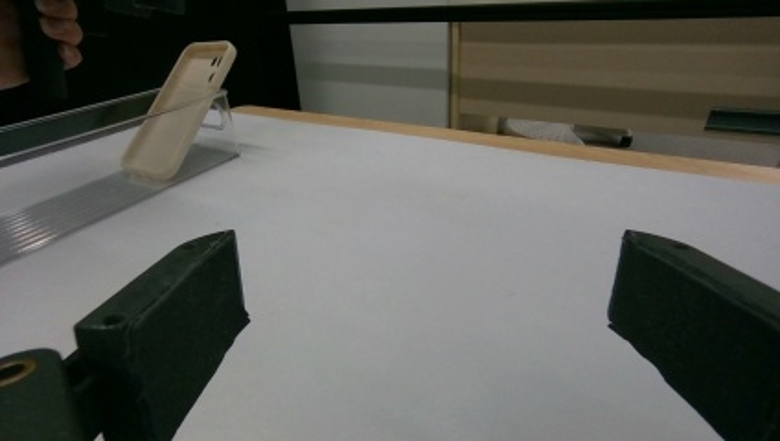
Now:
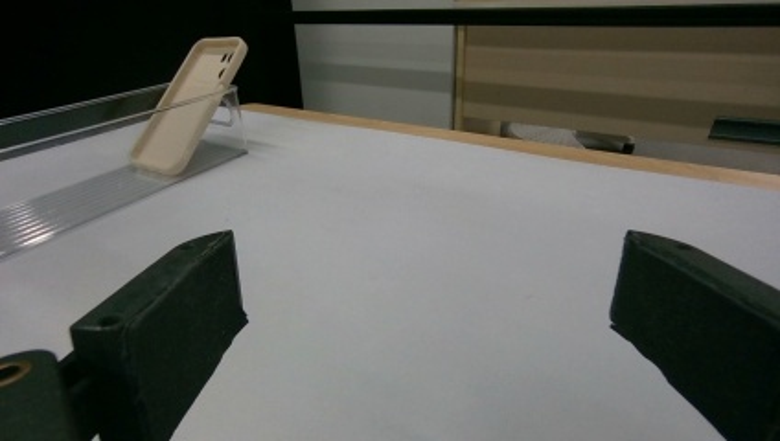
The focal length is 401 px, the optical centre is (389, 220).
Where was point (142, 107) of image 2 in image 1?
[134, 113]
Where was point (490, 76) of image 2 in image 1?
[486, 72]
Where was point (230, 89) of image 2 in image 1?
[220, 92]
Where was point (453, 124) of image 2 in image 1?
[449, 121]
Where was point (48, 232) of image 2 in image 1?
[44, 238]
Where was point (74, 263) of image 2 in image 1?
[68, 269]
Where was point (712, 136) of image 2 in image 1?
[709, 128]
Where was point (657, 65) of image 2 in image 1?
[653, 57]
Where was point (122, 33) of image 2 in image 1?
[117, 38]
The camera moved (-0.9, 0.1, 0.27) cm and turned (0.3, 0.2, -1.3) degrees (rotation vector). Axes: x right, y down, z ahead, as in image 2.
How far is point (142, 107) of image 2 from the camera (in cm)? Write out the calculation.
Match in image 1: (134, 113)
Lens distortion: small
Corrected for the turn = (134, 113) rotated by (-0.3, -0.2, 1.3) degrees = (135, 109)
Parallax in x = 135 - 142 = -7 px, too small to triangulate
Estimated depth ≈ 42.3 cm
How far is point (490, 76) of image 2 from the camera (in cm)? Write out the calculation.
Match in image 1: (486, 72)
Lens distortion: small
Corrected for the turn = (486, 72) rotated by (-0.3, -0.2, 1.3) degrees = (488, 77)
Parallax in x = 488 - 490 = -2 px, too small to triangulate
Estimated depth ≈ 144.3 cm
